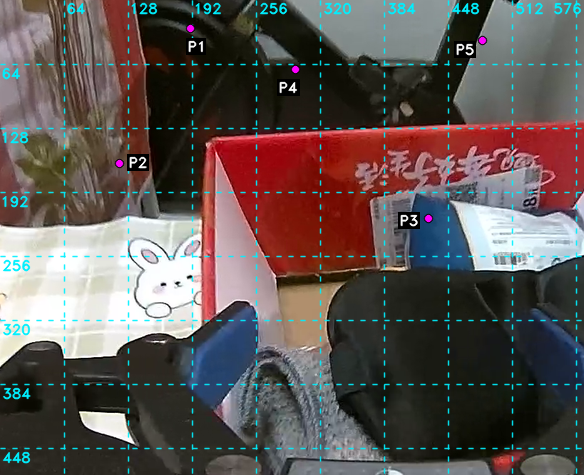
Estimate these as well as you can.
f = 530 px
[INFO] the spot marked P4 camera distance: 103.4 cm.
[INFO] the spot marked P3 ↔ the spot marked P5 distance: 105.2 cm.
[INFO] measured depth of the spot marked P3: 32.4 cm.
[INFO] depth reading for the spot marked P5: 118.6 cm.
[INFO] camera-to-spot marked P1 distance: 95.5 cm.
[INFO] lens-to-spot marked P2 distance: 89.1 cm.
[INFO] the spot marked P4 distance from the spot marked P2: 39.8 cm.
